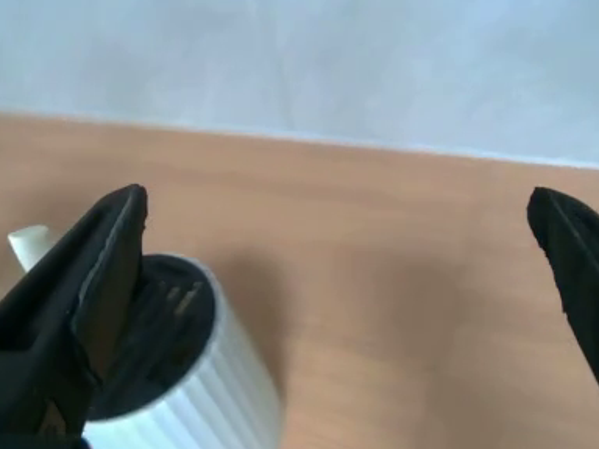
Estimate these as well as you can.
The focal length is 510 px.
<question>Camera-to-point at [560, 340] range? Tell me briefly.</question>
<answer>About 0.560 m.</answer>
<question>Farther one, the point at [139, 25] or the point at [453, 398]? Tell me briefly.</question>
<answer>I'd go with the point at [139, 25].</answer>
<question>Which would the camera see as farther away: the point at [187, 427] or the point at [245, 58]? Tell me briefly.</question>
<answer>The point at [245, 58] is further.</answer>
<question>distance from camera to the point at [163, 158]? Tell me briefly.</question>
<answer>0.963 m.</answer>
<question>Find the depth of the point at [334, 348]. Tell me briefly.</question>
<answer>It's about 0.598 m away.</answer>
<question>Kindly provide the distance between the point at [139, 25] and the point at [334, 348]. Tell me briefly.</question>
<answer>About 0.610 m, straight-line.</answer>
